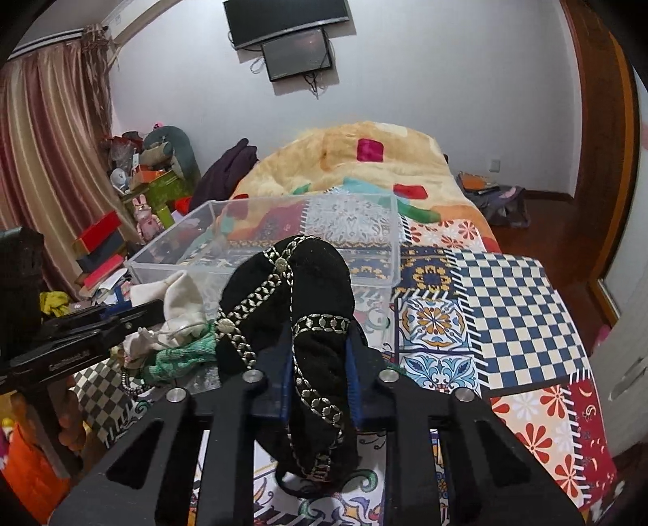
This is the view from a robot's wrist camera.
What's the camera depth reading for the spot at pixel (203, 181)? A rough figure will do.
about 92 cm
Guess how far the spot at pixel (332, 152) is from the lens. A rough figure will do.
about 74 cm
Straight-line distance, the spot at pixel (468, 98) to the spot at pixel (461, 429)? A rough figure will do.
about 177 cm
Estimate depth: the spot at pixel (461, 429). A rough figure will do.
about 5 cm
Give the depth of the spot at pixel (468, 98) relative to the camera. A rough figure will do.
about 108 cm
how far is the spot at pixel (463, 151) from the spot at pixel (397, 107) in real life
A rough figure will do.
about 53 cm
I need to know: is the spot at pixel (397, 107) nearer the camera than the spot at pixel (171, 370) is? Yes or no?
no
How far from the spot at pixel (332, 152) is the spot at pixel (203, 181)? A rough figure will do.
about 55 cm
